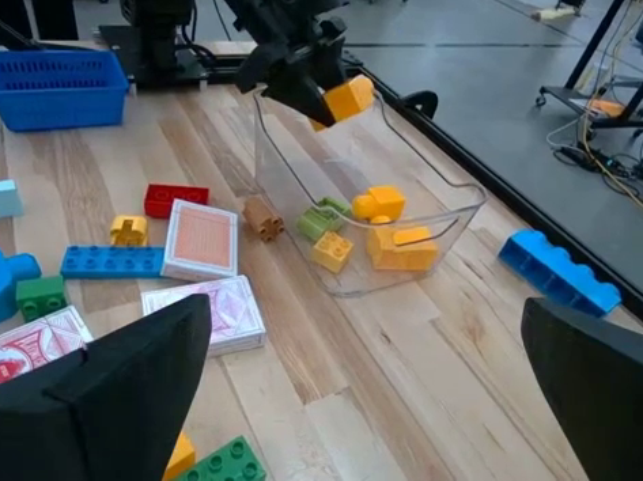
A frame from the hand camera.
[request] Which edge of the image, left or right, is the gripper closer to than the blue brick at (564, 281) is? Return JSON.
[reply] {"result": "left"}
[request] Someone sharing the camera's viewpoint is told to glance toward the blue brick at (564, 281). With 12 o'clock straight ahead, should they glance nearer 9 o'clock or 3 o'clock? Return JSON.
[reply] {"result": "3 o'clock"}
